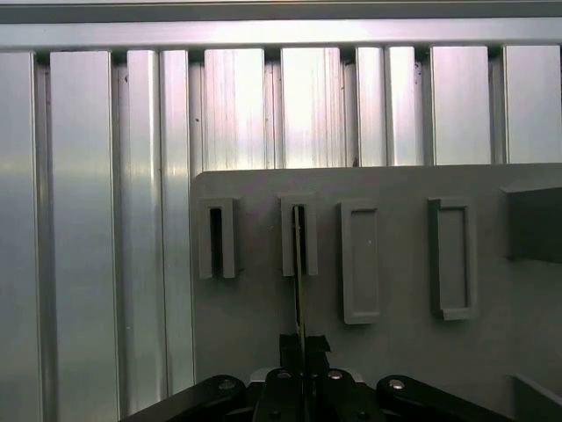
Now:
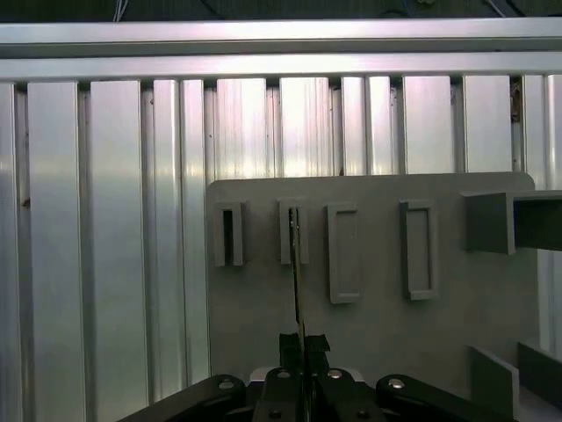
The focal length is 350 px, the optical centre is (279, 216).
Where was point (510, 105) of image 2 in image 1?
[559, 82]
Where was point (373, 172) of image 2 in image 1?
[395, 163]
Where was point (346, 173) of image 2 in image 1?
[361, 164]
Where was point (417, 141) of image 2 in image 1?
[448, 126]
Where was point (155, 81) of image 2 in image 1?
[129, 52]
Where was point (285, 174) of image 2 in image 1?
[288, 166]
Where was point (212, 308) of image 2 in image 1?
[198, 329]
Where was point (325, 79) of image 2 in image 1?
[336, 50]
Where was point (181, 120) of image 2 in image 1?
[161, 101]
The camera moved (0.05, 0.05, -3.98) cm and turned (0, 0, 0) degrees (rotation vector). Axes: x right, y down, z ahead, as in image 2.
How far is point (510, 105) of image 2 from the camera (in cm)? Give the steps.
Match in image 1: (559, 82)
Lens distortion: small
Without the rotation = (559, 82) rotated by (0, 0, 0) degrees = (559, 82)
Disparity in x = 559 − 510 = 49 px
Pixels from centre = 559 − 279 = 280 px
Depth = (focal length × move right − pixels from centre × move ahead) / disparity = (350 × 0.05 − 280 × (-3.98)) / 49 = (17.5 − (-1114.4)) / 49 = 1131.9 / 49 = 23.1 cm
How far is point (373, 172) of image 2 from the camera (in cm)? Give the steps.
Match in image 1: (395, 163)
Lens distortion: small
Without the rotation = (395, 163) rotated by (0, 0, 0) degrees = (395, 163)
Disparity in x = 395 − 373 = 22 px
Pixels from centre = 395 − 279 = 116 px
Depth = (focal length × move right − pixels from centre × move ahead) / disparity = (350 × 0.05 − 116 × (-3.98)) / 22 = (17.5 − (-461.68)) / 22 = 479.18 / 22 = 21.8 cm
